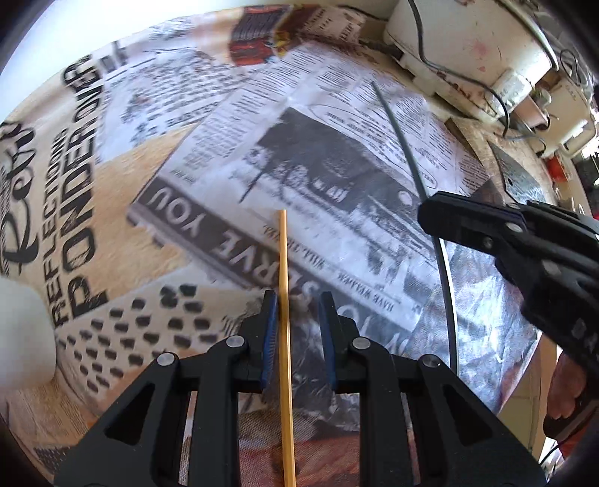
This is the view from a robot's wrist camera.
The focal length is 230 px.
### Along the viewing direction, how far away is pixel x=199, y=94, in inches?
The z-distance from the camera to pixel x=199, y=94 is 6.4 inches.

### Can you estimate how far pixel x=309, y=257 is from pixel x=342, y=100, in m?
The estimated distance from pixel x=309, y=257 to pixel x=342, y=100 is 0.159 metres.

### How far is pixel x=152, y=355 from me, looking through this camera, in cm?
Pixel x=152, y=355 is at a depth of 10.3 centimetres.

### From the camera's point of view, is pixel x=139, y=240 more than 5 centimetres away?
yes

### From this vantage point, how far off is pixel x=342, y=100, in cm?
Pixel x=342, y=100 lies at roughly 19.0 centimetres from the camera.

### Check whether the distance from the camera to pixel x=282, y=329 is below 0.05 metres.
no

